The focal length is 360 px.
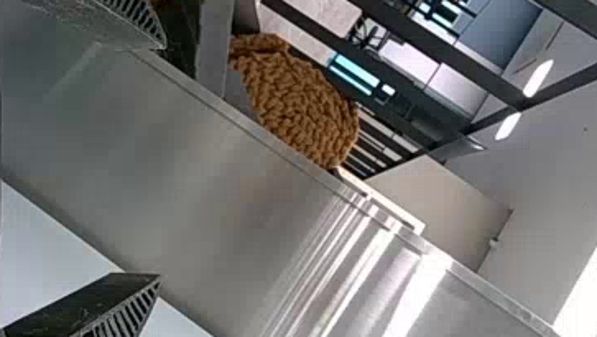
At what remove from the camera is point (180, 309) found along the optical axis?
1.830 ft

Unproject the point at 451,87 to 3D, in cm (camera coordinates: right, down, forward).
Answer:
(198.4, -104.9, 457.5)

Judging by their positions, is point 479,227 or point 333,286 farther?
point 479,227

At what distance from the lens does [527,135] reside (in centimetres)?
376.0

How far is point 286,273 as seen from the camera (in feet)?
1.84

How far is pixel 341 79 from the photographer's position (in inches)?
46.25

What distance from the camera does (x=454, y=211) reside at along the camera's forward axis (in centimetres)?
336.3

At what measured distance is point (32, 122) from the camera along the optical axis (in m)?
0.60

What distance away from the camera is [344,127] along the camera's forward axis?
1.20 meters

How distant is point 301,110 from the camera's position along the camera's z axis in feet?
3.80

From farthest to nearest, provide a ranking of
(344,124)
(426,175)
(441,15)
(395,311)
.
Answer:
(441,15) > (426,175) > (344,124) > (395,311)

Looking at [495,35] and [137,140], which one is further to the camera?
[495,35]

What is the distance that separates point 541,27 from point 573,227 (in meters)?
2.81

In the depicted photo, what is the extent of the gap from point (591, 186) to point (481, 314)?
297.3 cm

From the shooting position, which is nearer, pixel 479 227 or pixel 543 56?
pixel 479 227

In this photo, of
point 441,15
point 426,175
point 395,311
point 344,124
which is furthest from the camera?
point 441,15

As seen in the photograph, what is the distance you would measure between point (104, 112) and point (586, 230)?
10.478 feet

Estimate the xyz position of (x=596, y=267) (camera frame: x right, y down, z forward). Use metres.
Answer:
(1.902, 0.632, 2.258)

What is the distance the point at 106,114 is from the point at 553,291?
307.2cm

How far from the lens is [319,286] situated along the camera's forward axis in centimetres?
55.6

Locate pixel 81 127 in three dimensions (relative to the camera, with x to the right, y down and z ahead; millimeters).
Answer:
(-367, -70, 598)

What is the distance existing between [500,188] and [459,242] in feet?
2.69

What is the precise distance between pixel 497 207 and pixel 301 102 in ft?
9.80
